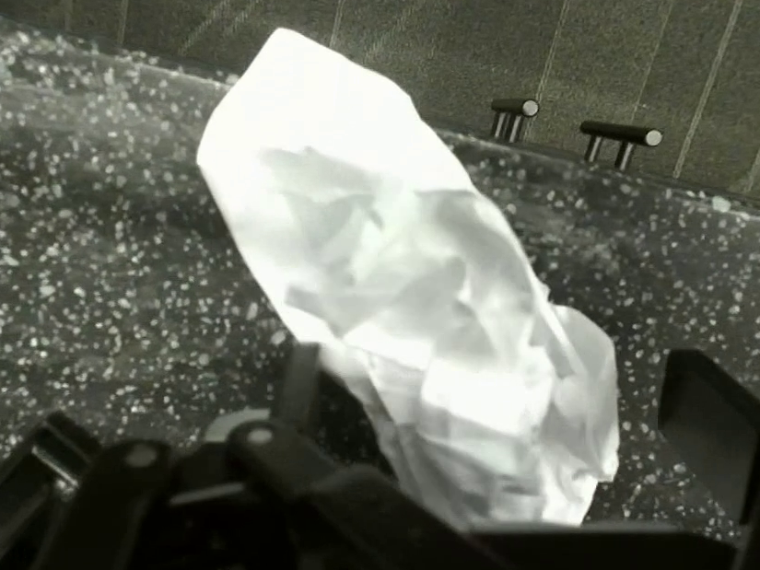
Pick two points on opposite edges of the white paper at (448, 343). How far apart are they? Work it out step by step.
Actual size ≈ 13.1 cm
Edge pixels: (235, 86), (586, 509)
Apparent size = √((586 − 235)² + (509 − 86)²) = 550 px
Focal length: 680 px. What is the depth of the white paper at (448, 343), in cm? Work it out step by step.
Depth = focal length × actual size / apparent size = 680 × 13.1 / 550 = 16.2 cm
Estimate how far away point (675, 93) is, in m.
0.987
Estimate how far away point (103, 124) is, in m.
0.171
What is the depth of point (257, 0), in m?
0.983
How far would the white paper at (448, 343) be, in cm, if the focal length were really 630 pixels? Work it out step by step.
Depth = focal length × actual size / apparent size = 630 × 13.1 / 550 = 15.0 cm
